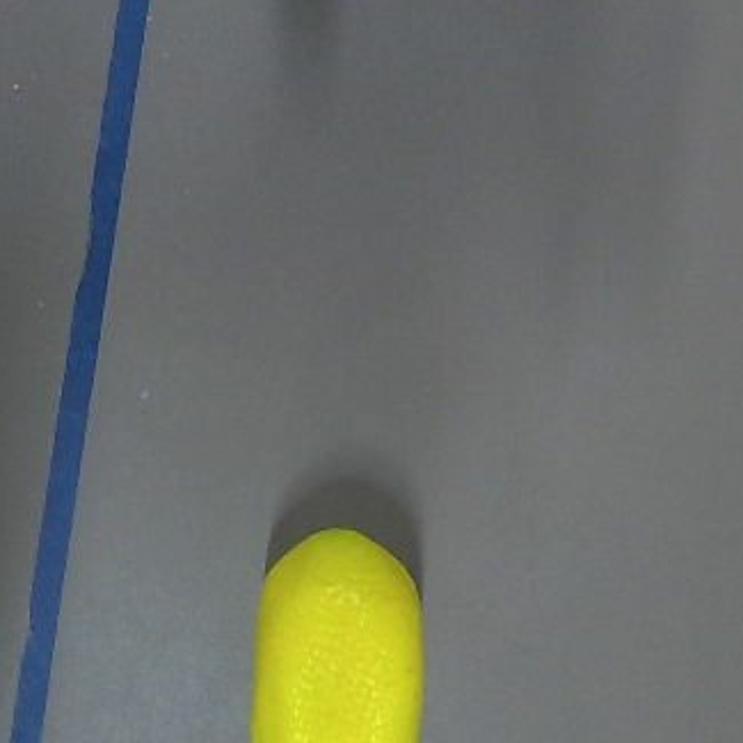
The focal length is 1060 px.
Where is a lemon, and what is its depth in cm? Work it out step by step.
Location: (337, 673)
Endpoints: (254, 675), (424, 675)
Span in pixels = 424 - 254 = 170 px
Actual span ≈ 5.0 cm
Distance = focal length × actual span / span in pixels = 1060 × 5.0 / 170 = 31.2 cm
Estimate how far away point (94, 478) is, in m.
0.35
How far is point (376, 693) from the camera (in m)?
0.31
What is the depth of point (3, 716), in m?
0.34
